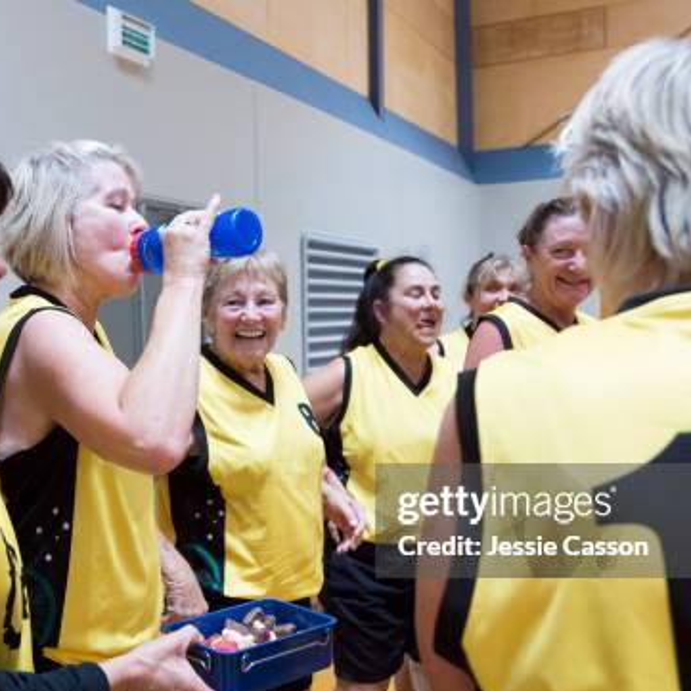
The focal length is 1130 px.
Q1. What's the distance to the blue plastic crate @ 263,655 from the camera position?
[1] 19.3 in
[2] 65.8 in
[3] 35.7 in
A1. 2

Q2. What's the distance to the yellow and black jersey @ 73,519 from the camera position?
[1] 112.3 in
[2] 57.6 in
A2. 2

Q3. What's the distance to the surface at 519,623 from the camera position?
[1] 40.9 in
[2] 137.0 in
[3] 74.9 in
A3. 1

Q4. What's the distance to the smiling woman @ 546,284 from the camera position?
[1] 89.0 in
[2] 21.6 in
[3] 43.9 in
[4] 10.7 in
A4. 1

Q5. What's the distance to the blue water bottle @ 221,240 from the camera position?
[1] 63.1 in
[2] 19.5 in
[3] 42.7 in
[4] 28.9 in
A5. 1

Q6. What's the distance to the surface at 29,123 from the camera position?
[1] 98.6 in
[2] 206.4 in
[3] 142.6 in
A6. 1

